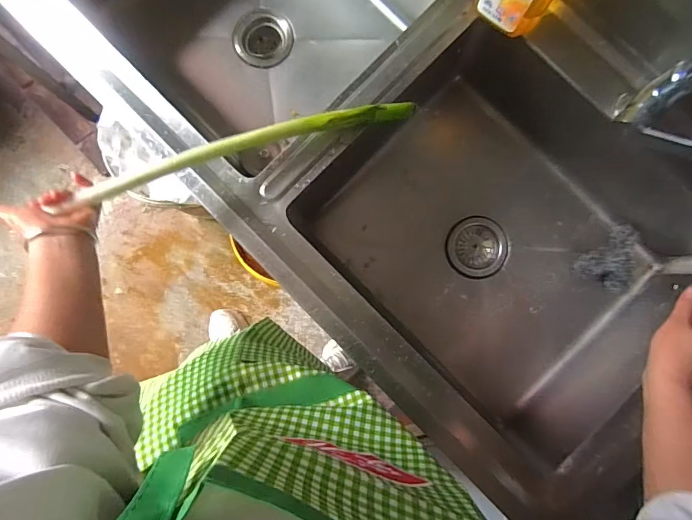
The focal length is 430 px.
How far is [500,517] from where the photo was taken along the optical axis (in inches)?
21.69

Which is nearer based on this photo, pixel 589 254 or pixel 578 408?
pixel 578 408

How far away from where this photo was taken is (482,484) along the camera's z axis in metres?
0.564

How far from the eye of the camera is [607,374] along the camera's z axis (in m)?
0.660

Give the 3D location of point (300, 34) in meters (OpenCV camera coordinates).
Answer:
(-0.086, -0.425, 0.812)

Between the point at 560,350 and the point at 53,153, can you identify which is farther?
the point at 53,153

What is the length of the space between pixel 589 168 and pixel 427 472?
0.589 metres

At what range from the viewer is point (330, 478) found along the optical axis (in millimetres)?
255

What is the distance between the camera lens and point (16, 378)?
302 mm

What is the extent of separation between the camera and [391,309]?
30.58 inches

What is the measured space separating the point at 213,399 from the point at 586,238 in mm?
662

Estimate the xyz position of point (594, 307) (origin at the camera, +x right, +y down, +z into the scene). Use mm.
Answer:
(435, 83, 754)

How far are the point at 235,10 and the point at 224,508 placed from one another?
83.5 cm

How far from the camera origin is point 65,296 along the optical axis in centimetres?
38.0

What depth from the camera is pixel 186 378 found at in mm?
491

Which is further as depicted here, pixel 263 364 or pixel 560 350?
pixel 560 350

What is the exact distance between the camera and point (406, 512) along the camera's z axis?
0.827ft

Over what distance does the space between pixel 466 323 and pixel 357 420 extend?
428 mm

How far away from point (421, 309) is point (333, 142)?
1.119ft

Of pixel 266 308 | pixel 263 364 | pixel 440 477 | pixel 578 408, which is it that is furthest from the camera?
pixel 266 308

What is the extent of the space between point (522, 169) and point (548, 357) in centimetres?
33.6

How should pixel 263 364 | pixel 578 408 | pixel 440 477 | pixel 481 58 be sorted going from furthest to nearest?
1. pixel 481 58
2. pixel 578 408
3. pixel 263 364
4. pixel 440 477

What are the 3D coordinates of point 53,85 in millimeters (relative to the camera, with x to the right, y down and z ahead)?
(-861, -512, 1270)
